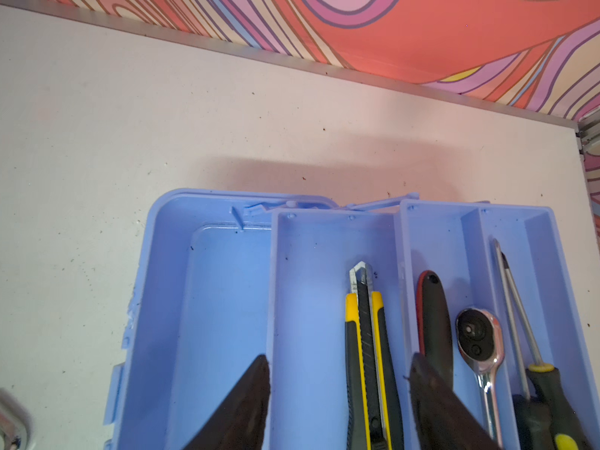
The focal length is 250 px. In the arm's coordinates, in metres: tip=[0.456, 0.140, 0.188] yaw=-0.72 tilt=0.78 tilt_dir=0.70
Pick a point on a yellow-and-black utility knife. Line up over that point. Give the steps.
Yellow-and-black utility knife: pixel (373, 400)
Where the gripper would land: (313, 338)
Gap right in the picture ~ 0.041 m
Gap up in the picture ~ -0.037 m
Picture right, in the arm's axes = (cos(yaw), sin(yaw)) = (cos(-0.72), sin(-0.72)) = (0.752, -0.659)
Picture up, in the arm's axes = (-sin(yaw), cos(yaw)) = (0.659, 0.752)
Move = gap right * picture right + gap up * picture up = 0.041 * (0.752, -0.659) + (-0.037) * (0.659, 0.752) = (0.006, -0.055) m
Goal = tip + move = (0.456, 0.140) + (0.006, -0.055) = (0.462, 0.085) m
Distance to move = sqrt(0.006**2 + (-0.055)**2) = 0.055 m
Lined up before moving (within 0.02 m)? 0.055 >= 0.02, so no
